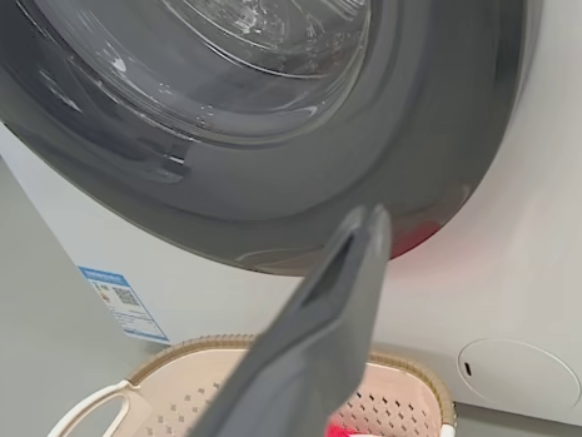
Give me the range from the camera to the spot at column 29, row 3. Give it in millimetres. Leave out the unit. 488
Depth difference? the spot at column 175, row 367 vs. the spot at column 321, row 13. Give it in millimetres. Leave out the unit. 161
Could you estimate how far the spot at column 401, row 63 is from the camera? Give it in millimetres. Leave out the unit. 315
